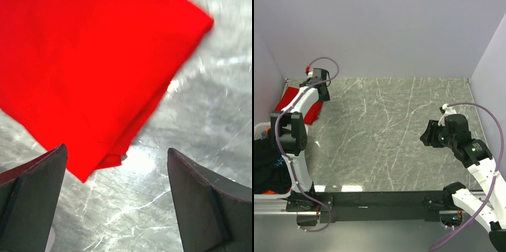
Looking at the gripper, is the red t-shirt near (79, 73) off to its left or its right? Left
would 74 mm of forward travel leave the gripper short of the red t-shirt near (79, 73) Yes
